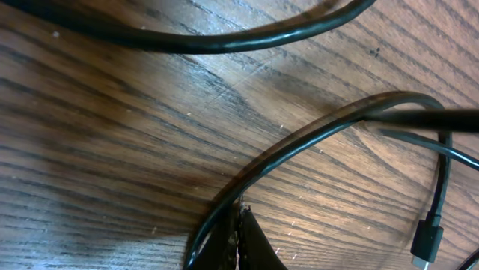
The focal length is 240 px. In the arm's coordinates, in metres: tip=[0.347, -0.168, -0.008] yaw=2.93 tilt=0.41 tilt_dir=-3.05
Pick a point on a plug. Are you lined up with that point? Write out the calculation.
Plug: at (424, 247)
Going straight down, the gripper lands at: (235, 218)
Gap right in the picture ≈ 0.121 m
Gap up in the picture ≈ -0.050 m
Picture right, in the arm's axes = (cos(yaw), sin(yaw)) = (cos(2.93), sin(2.93)) = (-0.978, 0.210)
Picture up, in the arm's axes = (-sin(yaw), cos(yaw)) = (-0.210, -0.978)
Move = gap right * picture right + gap up * picture up = 0.121 * (-0.978, 0.210) + (-0.050) * (-0.210, -0.978) = (-0.108, 0.074) m
Target = tip + move = (0.347, -0.168) + (-0.108, 0.074) = (0.239, -0.094) m
Length of the move = sqrt((-0.108)^2 + 0.074^2) = 0.131 m
Lined up (within 0.02 m)? 0.131 >= 0.02, so no
